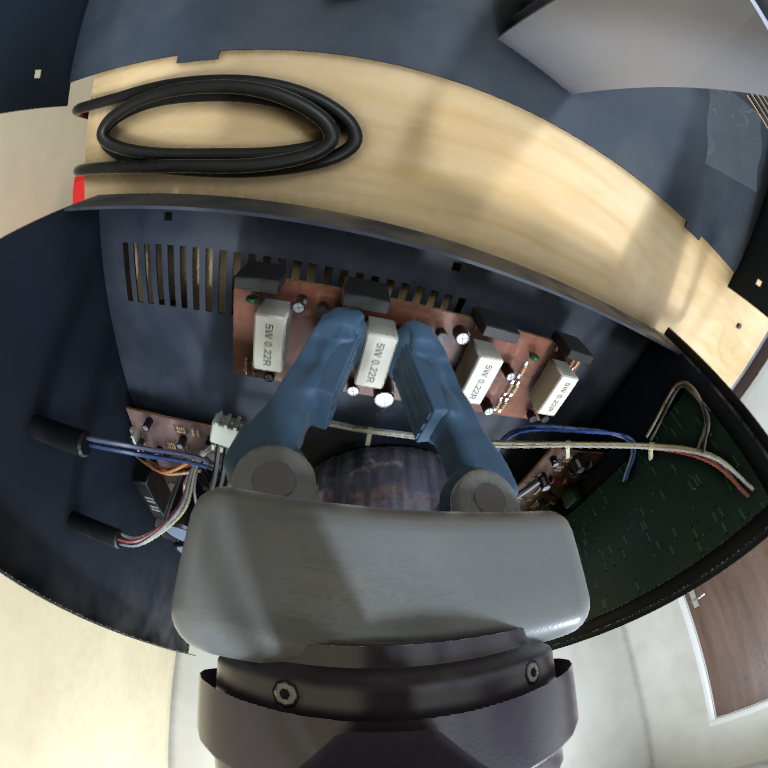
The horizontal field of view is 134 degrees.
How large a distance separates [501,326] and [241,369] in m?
0.105

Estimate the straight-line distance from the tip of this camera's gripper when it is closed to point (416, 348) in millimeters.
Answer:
21

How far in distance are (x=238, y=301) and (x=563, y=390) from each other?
5.44 inches

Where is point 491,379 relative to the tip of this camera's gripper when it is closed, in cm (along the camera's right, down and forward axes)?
(4.5, 1.5, 0.2)

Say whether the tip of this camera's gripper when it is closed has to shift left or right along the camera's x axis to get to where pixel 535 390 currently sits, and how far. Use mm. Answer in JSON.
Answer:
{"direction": "right", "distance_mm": 74}

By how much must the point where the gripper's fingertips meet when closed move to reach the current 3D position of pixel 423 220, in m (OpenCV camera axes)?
(0.020, -0.053, 0.006)

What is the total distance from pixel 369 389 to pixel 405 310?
4.0 cm

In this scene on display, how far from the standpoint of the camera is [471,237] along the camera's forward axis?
134 millimetres

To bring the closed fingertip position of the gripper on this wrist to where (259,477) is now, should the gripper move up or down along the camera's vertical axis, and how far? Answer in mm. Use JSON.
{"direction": "down", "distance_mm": 36}

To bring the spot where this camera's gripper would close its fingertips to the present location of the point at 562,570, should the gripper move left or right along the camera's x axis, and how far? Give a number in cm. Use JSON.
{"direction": "right", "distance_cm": 3.5}

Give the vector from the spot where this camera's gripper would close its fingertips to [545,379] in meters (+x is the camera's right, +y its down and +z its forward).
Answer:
(0.076, 0.015, 0.014)

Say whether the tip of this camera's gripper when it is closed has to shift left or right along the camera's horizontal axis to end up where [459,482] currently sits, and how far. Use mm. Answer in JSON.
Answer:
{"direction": "right", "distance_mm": 21}

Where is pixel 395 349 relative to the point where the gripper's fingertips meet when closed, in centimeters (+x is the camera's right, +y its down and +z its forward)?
(0.7, 0.5, -0.7)

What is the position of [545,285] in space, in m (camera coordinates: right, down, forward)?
(0.063, -0.039, 0.114)

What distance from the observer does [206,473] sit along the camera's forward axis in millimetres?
169

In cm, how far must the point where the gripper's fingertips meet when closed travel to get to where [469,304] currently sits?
4.9

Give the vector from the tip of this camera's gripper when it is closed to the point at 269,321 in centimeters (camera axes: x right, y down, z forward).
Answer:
(-3.5, -0.4, -2.0)

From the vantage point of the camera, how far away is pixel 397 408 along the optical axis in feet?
0.590

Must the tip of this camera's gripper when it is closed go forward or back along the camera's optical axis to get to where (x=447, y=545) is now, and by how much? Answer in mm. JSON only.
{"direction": "back", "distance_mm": 75}

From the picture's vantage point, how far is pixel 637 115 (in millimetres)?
84
